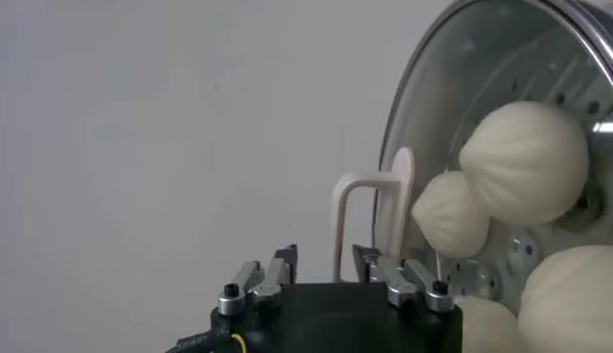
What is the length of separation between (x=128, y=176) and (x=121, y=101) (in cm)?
13.0

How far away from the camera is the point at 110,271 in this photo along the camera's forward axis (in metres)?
0.587

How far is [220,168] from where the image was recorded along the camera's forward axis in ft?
1.801

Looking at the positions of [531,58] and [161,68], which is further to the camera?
[161,68]

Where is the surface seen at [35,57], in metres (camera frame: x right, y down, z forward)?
(-0.456, -0.204, 0.520)

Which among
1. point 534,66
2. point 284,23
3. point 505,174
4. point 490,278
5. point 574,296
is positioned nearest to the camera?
point 574,296

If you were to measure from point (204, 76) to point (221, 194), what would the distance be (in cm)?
20.1

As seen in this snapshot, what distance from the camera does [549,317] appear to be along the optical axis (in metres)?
0.138

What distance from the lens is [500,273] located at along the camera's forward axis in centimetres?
24.0

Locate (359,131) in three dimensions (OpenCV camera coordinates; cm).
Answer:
(8.6, -8.1, 53.8)

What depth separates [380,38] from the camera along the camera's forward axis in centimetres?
51.2

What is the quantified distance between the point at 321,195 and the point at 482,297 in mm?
330

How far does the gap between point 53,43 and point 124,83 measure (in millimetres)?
130

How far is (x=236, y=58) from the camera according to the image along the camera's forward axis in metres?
0.517

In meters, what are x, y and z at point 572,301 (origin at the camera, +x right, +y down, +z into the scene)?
(0.111, 0.051, 0.131)

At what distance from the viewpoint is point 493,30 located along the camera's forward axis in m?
0.214

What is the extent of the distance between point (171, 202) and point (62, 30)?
0.331 m

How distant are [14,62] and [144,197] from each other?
0.303 m

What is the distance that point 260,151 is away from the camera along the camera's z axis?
54.4 cm

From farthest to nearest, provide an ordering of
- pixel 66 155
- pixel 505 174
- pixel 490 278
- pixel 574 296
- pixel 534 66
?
pixel 66 155 → pixel 490 278 → pixel 534 66 → pixel 505 174 → pixel 574 296

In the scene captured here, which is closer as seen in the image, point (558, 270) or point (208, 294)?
point (558, 270)

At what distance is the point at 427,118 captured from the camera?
0.298m

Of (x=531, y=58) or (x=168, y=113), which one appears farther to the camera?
(x=168, y=113)
